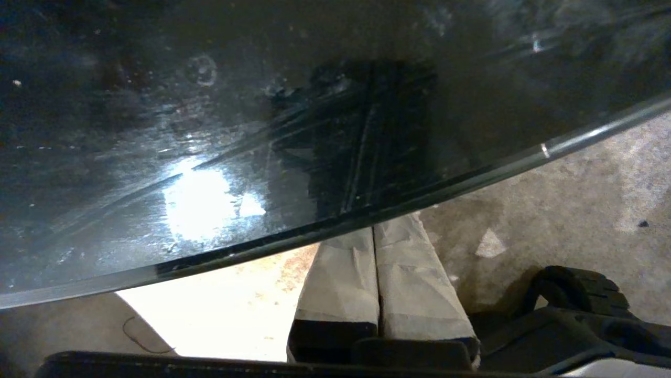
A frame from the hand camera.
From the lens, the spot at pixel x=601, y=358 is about 11.0 in away.
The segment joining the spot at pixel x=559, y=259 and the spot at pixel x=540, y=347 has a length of 10.4 in.
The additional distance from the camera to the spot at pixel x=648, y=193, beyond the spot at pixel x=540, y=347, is 7.2 in.
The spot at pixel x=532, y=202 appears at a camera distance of 20.0 in.
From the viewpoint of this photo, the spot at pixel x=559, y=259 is 20.6 in away.
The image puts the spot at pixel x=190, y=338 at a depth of 22.5 in.
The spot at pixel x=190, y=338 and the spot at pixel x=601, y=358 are 22.1 in apart.
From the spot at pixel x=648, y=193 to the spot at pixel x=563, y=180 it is 5.0 in.
